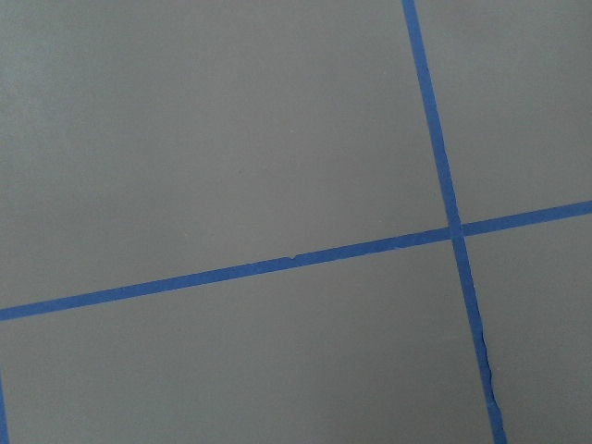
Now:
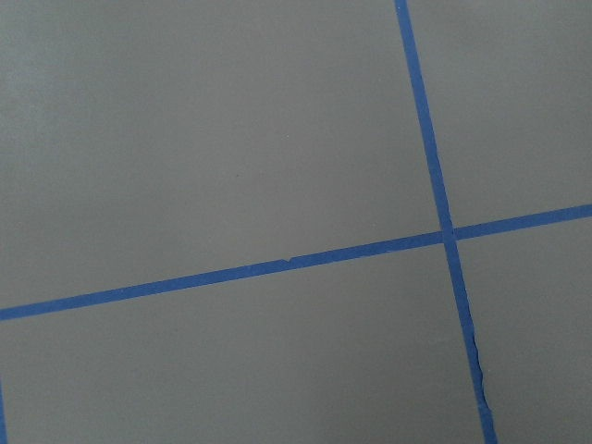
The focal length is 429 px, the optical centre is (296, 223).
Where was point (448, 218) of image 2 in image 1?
[455, 214]
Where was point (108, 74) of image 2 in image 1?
[108, 68]
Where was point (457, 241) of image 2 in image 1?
[465, 238]
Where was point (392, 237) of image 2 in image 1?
[399, 233]
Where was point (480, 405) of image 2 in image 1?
[489, 404]
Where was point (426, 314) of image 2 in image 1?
[434, 311]
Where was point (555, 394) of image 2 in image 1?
[565, 393]
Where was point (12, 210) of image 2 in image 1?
[11, 208]
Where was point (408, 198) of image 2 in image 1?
[415, 193]
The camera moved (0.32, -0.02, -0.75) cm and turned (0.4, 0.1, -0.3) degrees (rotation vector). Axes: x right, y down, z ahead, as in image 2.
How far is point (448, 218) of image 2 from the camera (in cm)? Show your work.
Same point in image 1: (455, 214)
Lens distortion: small
Corrected for the turn = (455, 214) rotated by (-0.4, -0.1, 0.3) degrees = (454, 218)
Parallax in x = 454 - 448 = 6 px, too small to triangulate
Depth by eye ≈ 35.9 cm
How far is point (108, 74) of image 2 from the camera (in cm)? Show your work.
Same point in image 1: (108, 68)
Lens distortion: small
Corrected for the turn = (108, 68) rotated by (-0.4, -0.1, 0.3) degrees = (108, 70)
Parallax in y = 70 - 74 = -4 px, too small to triangulate
Depth by eye ≈ 38.9 cm
